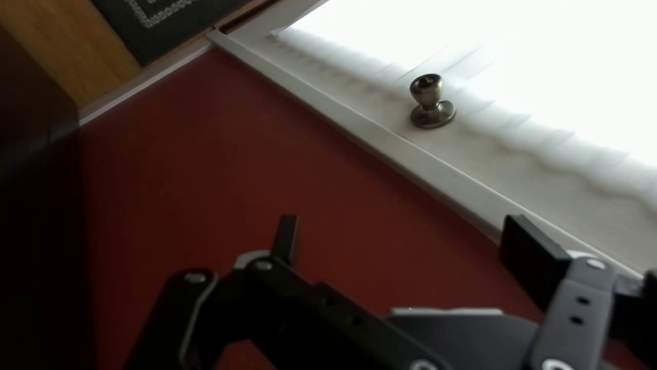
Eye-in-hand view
**Please determine whether pixel (607, 219) is closer to the camera than pixel (275, 138). (Y/N)**
Y.

**Pixel (327, 24) — depth? Answer in a sentence.**
The distance from the camera to pixel (327, 24) is 37.3 in.

**How far off is pixel (643, 79) from whoever took this picture? Answer in a sentence.**
From where the picture was taken, pixel (643, 79) is about 18.4 in away.

**How much distance separates the camera from pixel (538, 45)? Answer in a sentence.**
From where the picture was taken, pixel (538, 45) is about 23.2 in away.

